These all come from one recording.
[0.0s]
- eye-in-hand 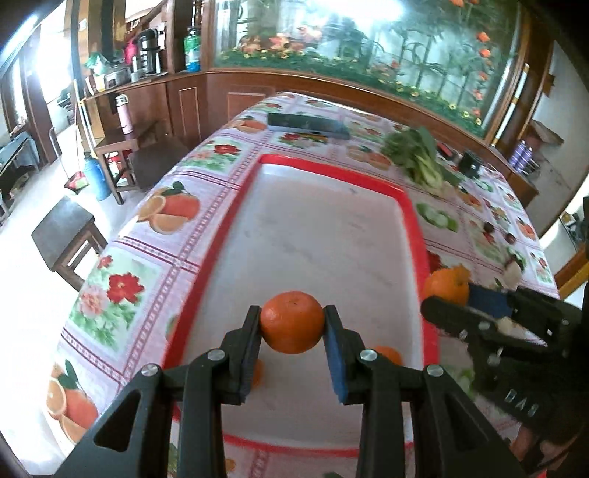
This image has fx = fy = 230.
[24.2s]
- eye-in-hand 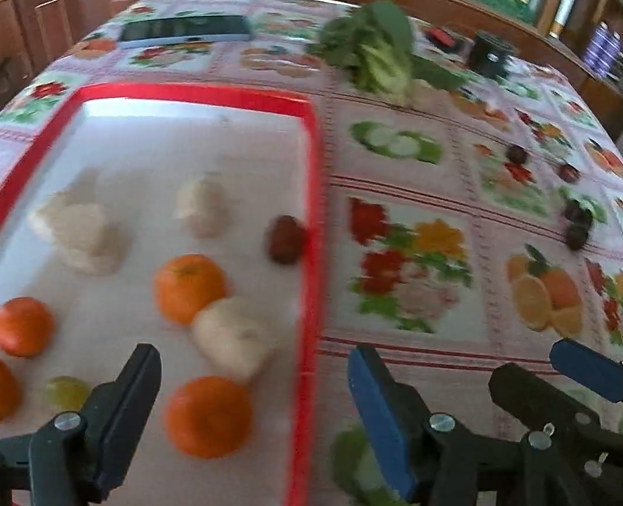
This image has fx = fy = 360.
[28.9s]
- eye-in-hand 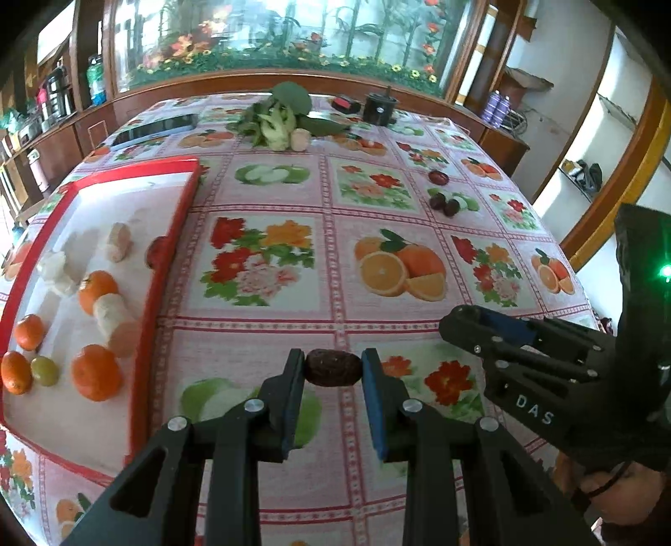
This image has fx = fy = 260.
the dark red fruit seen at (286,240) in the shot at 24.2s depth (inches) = 8
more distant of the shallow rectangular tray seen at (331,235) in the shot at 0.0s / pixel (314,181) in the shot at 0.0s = pixel (314,181) in the shot at 0.0s
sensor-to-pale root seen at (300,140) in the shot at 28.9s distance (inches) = 12
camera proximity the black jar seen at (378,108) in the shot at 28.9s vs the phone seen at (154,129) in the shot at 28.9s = phone
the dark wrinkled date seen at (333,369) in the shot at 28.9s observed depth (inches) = 4
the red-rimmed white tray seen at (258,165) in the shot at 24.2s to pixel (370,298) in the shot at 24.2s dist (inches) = 5
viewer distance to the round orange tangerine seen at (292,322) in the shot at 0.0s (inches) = 4
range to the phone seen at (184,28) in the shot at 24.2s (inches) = 14
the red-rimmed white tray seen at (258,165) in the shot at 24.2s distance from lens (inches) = 10
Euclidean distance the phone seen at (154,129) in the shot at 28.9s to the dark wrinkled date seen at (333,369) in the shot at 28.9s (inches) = 19
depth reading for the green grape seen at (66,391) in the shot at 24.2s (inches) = 5
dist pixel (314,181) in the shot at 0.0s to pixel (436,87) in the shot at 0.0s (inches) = 52
